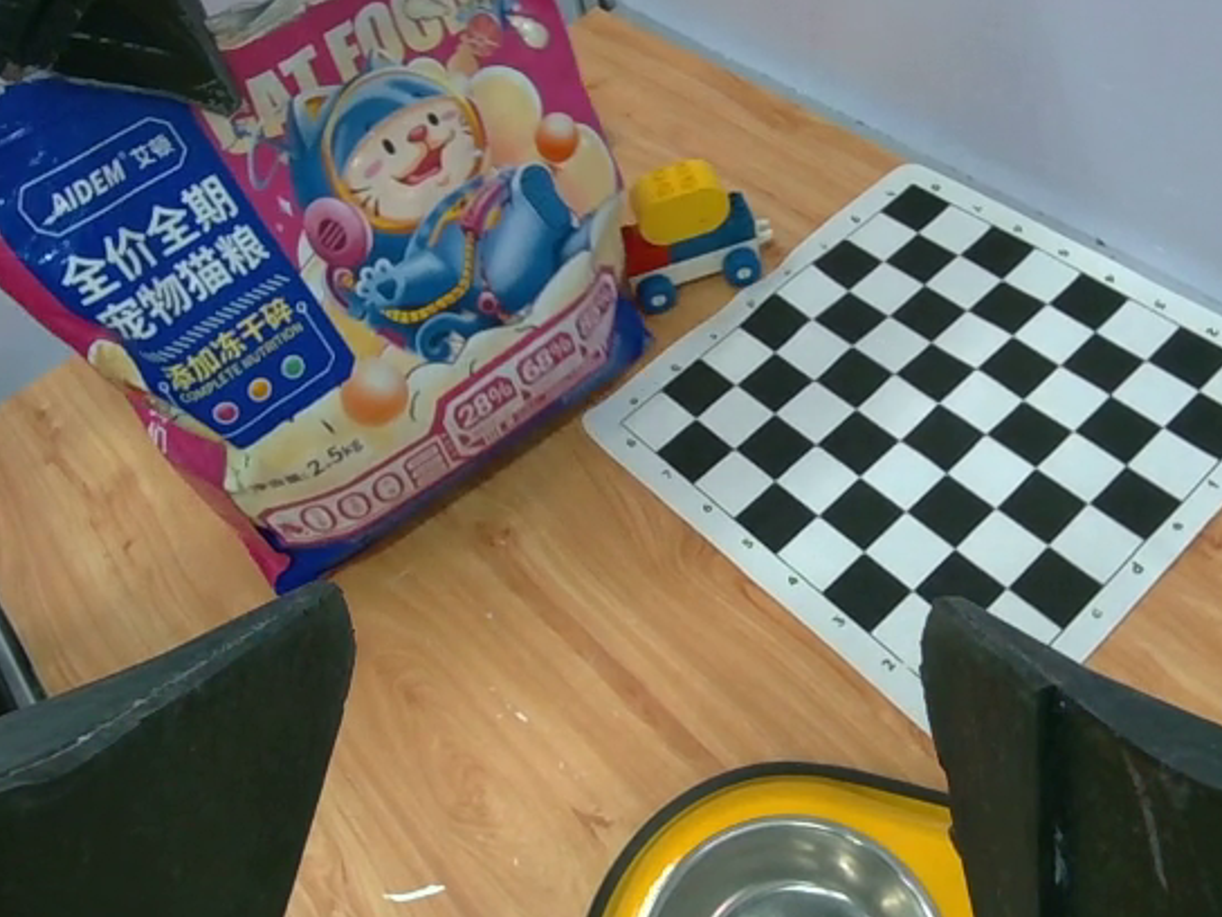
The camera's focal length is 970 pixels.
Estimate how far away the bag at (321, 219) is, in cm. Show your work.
Physical span ~ 28.6 cm
Edge pixels: (99, 368), (571, 53)
Span in pixels = sqrt((571 - 99)**2 + (368 - 53)**2) = 567 px
Distance = focal length * physical span / span in pixels = 970 * 28.6 / 567 = 48.9 cm
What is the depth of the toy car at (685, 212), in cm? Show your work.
Physical span ~ 8.2 cm
Edge pixels: (671, 167), (706, 276)
Span in pixels = sqrt((706 - 671)**2 + (276 - 167)**2) = 114 px
Distance = focal length * physical span / span in pixels = 970 * 8.2 / 114 = 69.8 cm
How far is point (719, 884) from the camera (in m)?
0.454
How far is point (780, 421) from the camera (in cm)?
62.9
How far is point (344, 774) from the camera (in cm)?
54.5
